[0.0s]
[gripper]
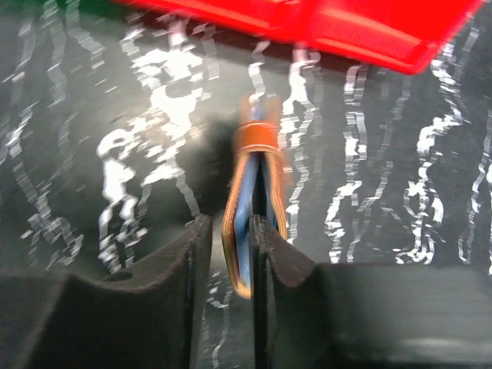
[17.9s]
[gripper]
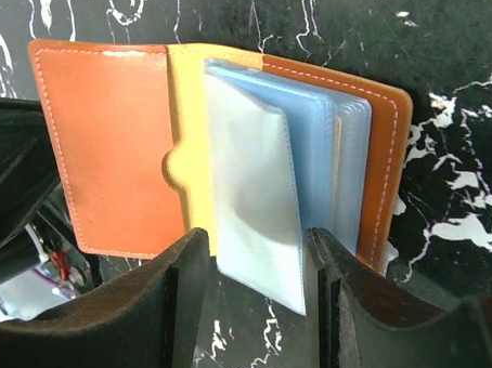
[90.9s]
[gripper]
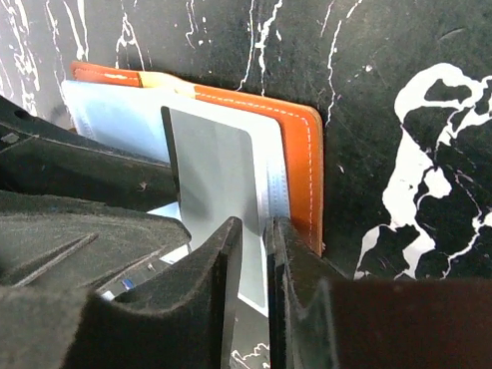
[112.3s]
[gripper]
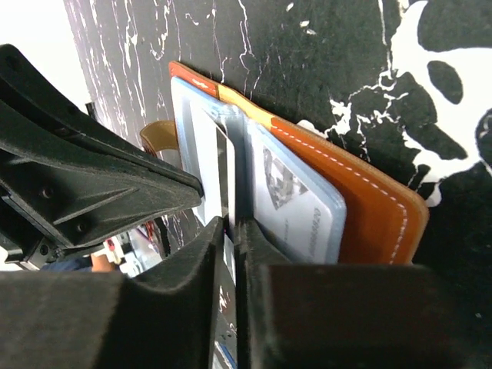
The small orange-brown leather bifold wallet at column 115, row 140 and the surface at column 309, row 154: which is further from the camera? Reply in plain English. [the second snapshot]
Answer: The small orange-brown leather bifold wallet at column 115, row 140 is further away.
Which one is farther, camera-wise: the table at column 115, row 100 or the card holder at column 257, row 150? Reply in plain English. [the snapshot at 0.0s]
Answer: The table is farther.
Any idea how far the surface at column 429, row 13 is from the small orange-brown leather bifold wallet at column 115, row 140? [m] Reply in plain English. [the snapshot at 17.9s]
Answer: 0.130 m or so.
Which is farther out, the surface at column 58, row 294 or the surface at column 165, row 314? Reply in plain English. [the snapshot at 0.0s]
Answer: That would be the surface at column 165, row 314.
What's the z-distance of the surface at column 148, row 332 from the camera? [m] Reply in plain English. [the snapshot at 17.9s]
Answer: It's about 0.078 m away.
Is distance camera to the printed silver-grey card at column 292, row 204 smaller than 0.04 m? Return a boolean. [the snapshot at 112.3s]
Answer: False
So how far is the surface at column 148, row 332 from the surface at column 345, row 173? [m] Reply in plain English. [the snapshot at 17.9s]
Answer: Roughly 0.078 m.
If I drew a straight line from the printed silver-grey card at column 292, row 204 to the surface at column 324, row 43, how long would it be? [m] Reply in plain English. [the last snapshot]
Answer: That's roughly 0.048 m.
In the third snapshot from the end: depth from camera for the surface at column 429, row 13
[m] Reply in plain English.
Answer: It's about 0.109 m away.
